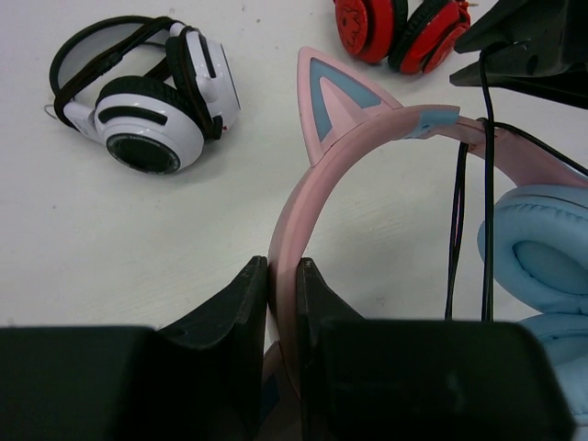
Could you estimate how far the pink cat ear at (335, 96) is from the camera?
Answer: 0.151m
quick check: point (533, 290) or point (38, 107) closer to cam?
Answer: point (533, 290)
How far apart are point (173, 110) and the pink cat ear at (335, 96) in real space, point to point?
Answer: 0.201m
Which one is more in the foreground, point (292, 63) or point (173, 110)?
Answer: point (173, 110)
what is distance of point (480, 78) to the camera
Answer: 0.194m
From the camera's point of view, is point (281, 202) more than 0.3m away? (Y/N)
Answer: Y
